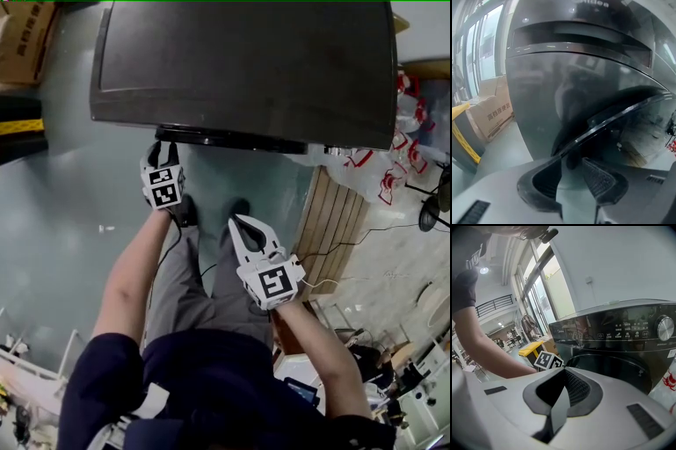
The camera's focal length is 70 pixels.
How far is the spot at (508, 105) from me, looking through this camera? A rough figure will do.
1031 mm
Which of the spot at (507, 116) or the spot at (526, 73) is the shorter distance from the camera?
the spot at (526, 73)
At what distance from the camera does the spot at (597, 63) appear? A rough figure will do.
72 mm
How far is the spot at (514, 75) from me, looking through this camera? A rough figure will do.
92 mm
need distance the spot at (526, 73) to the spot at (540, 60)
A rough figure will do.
25 mm
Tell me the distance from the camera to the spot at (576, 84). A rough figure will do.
87 mm
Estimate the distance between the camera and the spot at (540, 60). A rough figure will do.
81 mm
